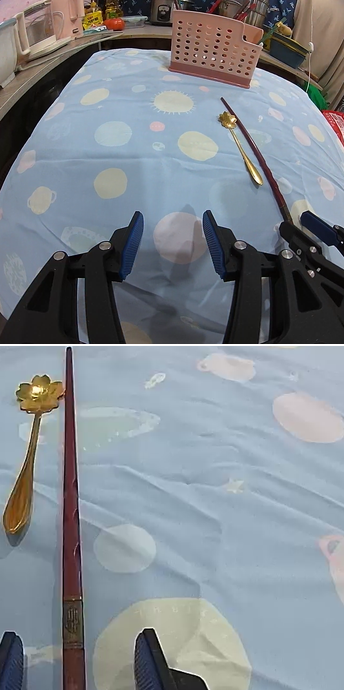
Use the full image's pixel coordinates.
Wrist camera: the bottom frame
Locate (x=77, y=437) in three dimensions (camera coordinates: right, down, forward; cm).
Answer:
(-4.8, -4.2, 20.0)

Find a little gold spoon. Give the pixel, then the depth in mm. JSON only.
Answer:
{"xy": [28, 453], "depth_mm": 192}

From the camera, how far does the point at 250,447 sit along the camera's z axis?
20.5 cm

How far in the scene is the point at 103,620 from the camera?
137 mm

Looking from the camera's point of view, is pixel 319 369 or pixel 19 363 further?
pixel 319 369

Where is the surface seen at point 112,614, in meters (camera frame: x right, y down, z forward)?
(-0.021, 0.034, 0.139)

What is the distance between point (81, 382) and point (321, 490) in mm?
154

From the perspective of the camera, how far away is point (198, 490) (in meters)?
0.18

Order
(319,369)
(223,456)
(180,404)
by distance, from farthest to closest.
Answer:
(319,369)
(180,404)
(223,456)

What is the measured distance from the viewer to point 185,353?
268 millimetres

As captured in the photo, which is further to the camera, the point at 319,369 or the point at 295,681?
the point at 319,369

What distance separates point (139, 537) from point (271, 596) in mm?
58

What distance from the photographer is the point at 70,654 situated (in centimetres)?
12.4

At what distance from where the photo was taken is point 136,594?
0.476ft

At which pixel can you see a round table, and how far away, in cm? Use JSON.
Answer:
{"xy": [302, 512], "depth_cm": 17.9}

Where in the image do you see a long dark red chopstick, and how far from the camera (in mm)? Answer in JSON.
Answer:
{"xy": [70, 525], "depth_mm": 162}

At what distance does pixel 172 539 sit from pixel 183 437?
0.07m

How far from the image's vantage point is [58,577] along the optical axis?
5.79 inches

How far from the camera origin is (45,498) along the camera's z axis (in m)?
0.17

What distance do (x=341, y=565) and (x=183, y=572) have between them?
70 millimetres
